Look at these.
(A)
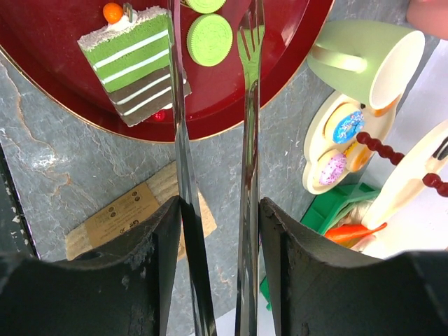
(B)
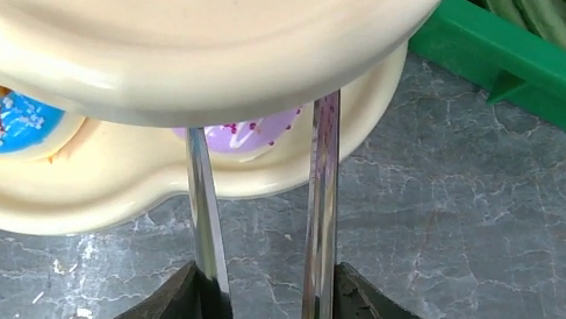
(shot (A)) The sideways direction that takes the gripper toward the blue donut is right.
